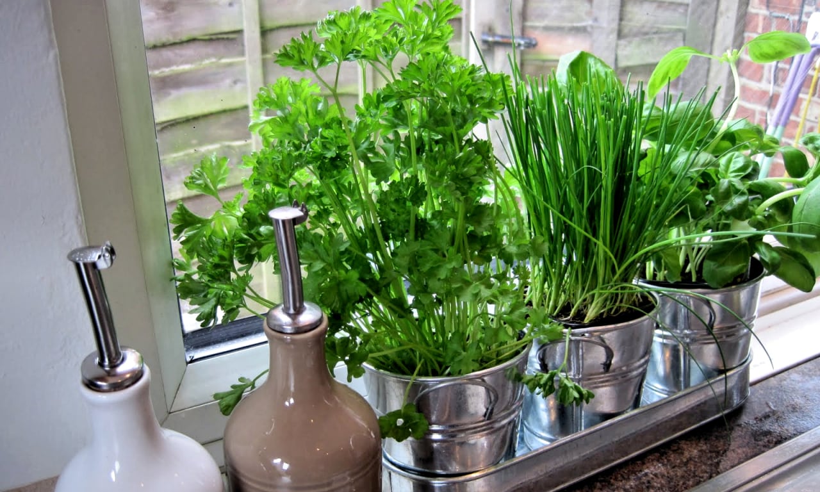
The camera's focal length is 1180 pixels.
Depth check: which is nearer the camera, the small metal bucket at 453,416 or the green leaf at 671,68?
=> the small metal bucket
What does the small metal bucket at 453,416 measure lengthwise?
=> about 0.112 meters
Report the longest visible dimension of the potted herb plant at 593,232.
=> about 0.310 meters
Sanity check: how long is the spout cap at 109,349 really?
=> about 0.093 meters
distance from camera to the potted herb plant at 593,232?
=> about 1.004 meters
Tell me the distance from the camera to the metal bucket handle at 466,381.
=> about 0.899 meters
